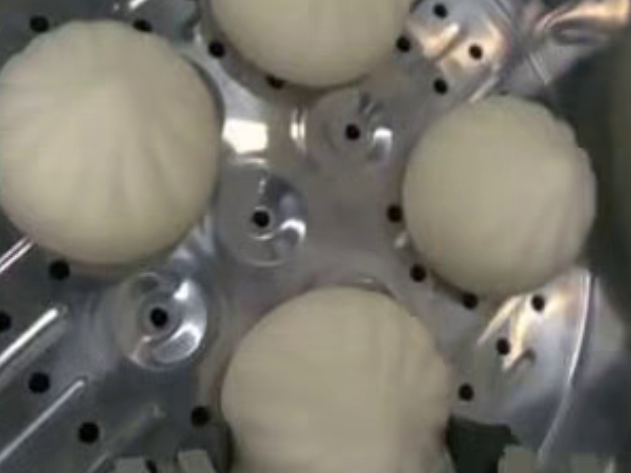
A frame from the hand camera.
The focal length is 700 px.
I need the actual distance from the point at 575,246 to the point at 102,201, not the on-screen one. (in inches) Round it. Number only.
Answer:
6
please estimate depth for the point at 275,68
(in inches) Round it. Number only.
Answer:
10
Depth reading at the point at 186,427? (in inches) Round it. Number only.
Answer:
9
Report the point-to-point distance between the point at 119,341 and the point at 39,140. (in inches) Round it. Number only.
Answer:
3
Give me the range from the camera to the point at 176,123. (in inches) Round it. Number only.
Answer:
8
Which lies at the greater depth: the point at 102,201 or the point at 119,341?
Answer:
point at 119,341
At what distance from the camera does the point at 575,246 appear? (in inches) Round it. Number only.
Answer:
9
